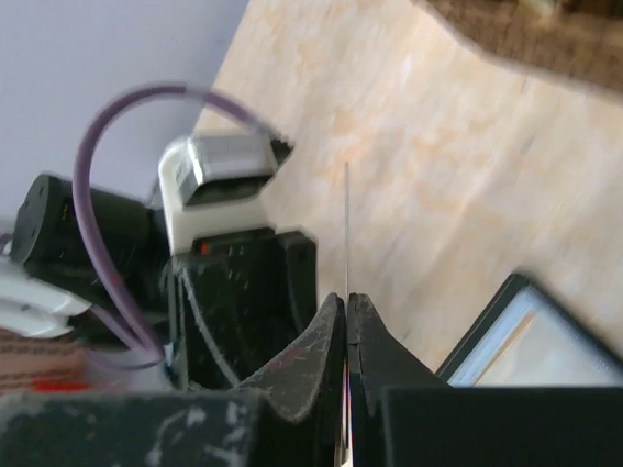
Question: Say the depth of the card holder at pixel (556, 343). Report lengths in meters. Digits only.
Answer: 0.220

Question: Say the depth of pixel (603, 129). Report lengths in meters. Digits only.
Answer: 0.232

Question: Say the depth of pixel (437, 104). Report lengths in meters. Digits only.
Answer: 0.331

Question: Say the depth of pixel (452, 178). Report lengths in meters. Digits only.
Answer: 0.308

Question: Say the depth of pixel (52, 325). Report lengths in meters. Digits only.
Answer: 0.442

Question: Say the depth of pixel (586, 56). Report lengths in meters. Digits only.
Answer: 0.193

Question: Does pixel (471, 422) sit beyond the 0.02 meters mark from the camera? Answer yes or no.
Answer: Yes

